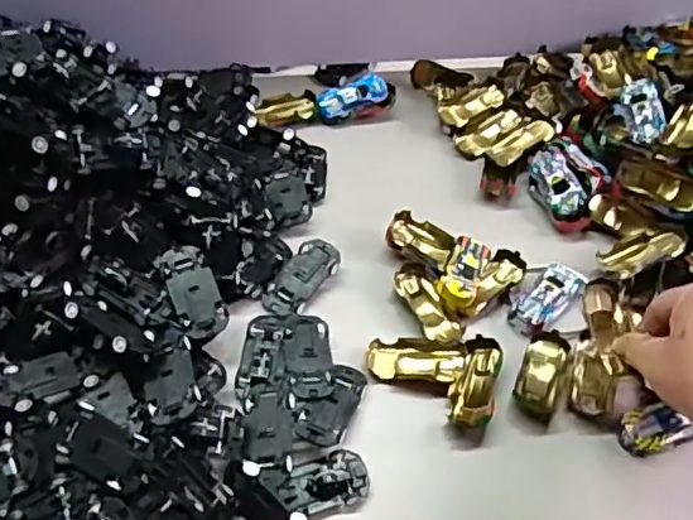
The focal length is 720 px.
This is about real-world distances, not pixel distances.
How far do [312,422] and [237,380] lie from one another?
0.058 meters

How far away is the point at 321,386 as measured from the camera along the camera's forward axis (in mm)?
443

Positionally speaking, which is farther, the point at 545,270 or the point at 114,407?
the point at 545,270

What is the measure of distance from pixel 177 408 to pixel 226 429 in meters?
0.032

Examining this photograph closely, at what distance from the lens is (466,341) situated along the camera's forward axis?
0.475 m

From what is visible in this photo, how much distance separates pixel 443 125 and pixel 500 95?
0.057m

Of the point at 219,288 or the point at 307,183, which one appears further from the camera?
the point at 307,183

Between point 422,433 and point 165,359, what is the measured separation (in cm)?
16.4

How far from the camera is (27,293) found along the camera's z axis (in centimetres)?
44.3

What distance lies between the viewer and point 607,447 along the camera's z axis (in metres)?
0.443

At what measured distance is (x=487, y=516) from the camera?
40.9cm

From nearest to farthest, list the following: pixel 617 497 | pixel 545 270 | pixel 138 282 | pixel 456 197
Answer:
pixel 617 497, pixel 138 282, pixel 545 270, pixel 456 197

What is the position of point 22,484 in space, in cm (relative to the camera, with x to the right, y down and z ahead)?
(-17.7, 12.2, 38.9)

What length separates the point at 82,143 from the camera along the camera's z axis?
0.454 metres

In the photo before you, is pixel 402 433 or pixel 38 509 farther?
pixel 402 433

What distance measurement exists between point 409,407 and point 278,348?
9.2 cm

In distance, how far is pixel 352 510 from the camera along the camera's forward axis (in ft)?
1.346

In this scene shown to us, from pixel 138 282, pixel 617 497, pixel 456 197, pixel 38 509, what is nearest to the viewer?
pixel 38 509

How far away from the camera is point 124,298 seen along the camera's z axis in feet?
1.479

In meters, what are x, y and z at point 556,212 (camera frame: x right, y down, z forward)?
(0.162, -0.037, 0.553)

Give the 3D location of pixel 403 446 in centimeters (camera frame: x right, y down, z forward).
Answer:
(3.5, 11.4, 43.9)

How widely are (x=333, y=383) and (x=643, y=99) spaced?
340mm

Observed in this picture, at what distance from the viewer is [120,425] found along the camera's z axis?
41.2 cm
